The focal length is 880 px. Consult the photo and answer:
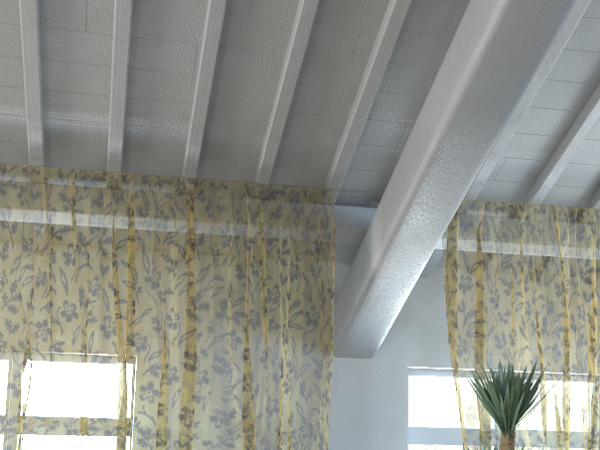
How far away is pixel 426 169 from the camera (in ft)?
14.4

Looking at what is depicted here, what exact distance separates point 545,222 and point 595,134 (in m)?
6.69

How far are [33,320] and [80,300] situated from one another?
0.83 meters

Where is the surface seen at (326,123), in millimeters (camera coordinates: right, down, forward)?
(143, -555, 4912)

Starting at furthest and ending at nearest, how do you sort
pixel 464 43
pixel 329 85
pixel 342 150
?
1. pixel 342 150
2. pixel 329 85
3. pixel 464 43

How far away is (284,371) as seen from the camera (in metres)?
10.1

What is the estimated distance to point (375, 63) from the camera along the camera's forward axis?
4506mm

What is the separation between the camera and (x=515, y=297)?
37.8 ft

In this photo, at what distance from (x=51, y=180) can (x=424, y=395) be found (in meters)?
6.20

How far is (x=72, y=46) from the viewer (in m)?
4.34

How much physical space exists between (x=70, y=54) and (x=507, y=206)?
8130mm

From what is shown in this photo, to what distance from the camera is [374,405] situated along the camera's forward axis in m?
5.83

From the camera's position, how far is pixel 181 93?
465cm

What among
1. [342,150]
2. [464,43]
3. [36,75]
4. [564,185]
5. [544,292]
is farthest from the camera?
[544,292]

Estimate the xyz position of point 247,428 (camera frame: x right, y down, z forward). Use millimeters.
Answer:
(-864, 3381, 14420)

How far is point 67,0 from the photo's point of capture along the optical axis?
4131mm

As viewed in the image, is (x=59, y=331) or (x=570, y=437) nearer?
(x=59, y=331)

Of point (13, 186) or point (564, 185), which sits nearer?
point (564, 185)

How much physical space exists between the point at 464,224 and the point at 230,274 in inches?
128

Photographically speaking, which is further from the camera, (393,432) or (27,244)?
(27,244)

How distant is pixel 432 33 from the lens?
4.47 meters

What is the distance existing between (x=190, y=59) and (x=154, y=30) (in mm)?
247

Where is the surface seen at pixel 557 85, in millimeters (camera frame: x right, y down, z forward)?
(1375, -738, 4828)
